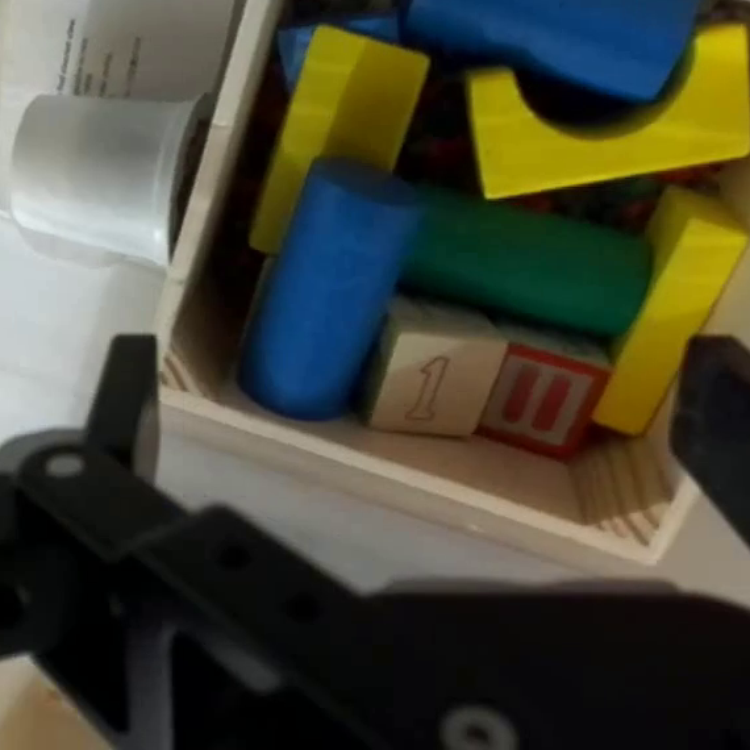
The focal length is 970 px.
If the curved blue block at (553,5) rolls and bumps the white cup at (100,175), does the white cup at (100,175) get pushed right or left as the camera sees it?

left

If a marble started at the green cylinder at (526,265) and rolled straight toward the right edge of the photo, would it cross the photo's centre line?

no

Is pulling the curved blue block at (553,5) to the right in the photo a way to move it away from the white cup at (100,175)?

yes

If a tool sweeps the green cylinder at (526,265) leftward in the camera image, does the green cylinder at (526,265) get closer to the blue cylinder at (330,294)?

yes

